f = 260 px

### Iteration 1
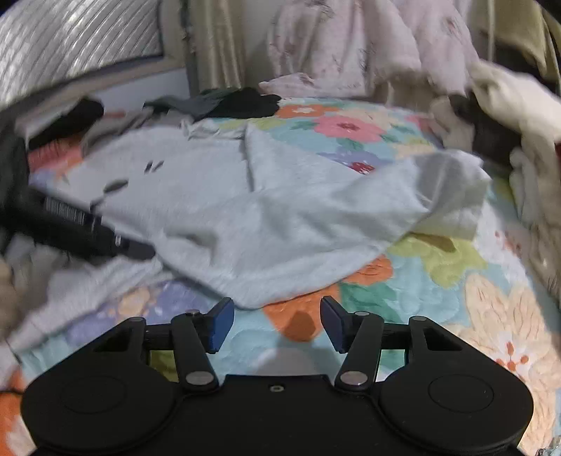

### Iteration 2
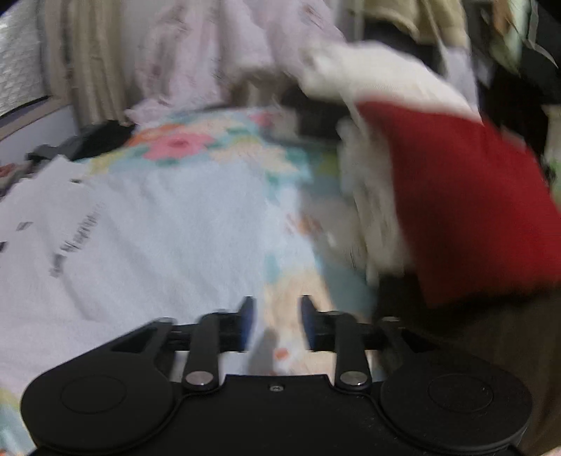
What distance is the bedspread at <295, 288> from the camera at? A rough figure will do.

23 cm

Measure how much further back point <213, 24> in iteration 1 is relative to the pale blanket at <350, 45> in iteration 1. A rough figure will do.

25 cm

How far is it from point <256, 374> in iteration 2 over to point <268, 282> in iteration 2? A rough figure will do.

9 cm

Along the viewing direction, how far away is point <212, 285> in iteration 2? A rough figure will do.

23 cm

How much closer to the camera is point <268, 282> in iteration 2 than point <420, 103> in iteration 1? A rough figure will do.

53 cm

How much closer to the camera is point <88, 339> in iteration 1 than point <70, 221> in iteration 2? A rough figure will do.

16 cm

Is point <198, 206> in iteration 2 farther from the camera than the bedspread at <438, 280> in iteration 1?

Yes

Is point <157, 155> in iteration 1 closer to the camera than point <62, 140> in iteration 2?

Yes

